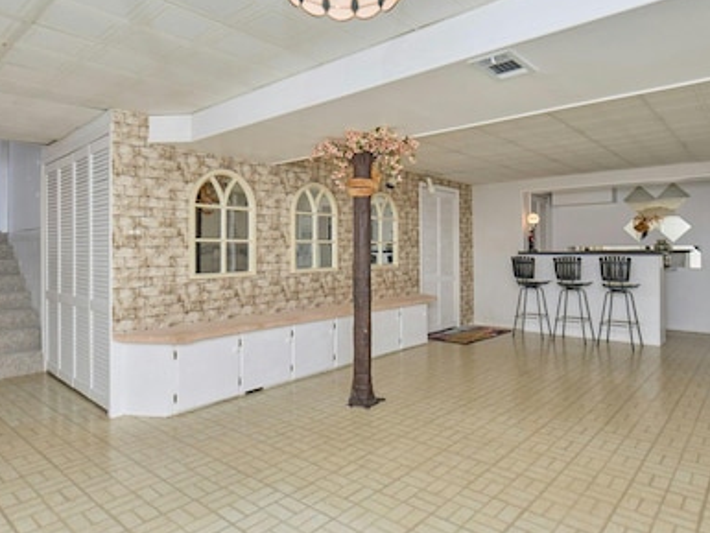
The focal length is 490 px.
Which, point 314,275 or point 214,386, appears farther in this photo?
point 314,275

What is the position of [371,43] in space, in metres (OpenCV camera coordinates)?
(0.11, -1.43, 3.10)

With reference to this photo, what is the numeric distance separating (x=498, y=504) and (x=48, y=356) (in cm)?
564

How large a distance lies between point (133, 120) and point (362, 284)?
107 inches

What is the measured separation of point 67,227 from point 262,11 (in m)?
3.97

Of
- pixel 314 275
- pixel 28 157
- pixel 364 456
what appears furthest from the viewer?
pixel 28 157

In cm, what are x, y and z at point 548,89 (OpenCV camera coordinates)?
(128, -117, 317)

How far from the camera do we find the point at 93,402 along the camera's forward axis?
5.06 metres

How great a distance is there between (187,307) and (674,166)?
7069mm

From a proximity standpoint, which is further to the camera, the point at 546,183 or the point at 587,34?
the point at 546,183

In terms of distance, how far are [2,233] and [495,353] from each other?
26.8ft

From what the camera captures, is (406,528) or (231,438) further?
(231,438)

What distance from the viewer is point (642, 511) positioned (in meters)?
2.77

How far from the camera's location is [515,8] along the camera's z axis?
2462mm

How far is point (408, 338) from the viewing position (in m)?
7.25

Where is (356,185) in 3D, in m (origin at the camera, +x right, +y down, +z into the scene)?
(0.02, -0.79, 4.70)

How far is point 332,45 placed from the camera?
10.3 feet

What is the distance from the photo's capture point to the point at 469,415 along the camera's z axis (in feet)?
14.4

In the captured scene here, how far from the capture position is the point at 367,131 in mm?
4446

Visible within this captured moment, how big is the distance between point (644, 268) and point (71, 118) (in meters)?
7.78

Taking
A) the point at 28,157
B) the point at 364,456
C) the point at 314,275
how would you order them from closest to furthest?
the point at 364,456 → the point at 314,275 → the point at 28,157

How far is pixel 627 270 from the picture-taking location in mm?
7083

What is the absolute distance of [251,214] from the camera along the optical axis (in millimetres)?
5824
